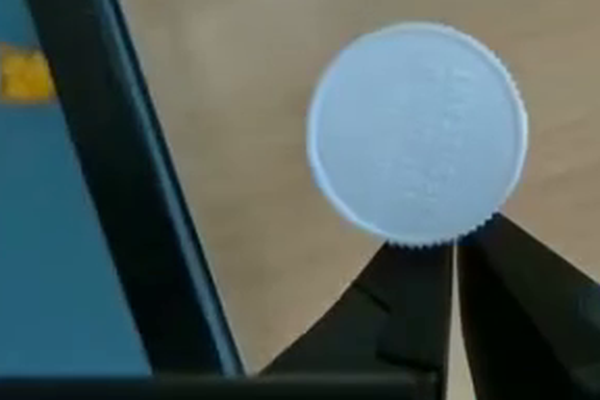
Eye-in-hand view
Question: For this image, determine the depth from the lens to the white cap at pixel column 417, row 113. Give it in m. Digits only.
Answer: 0.085

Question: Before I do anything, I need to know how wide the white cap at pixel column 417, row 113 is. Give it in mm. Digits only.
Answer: 27

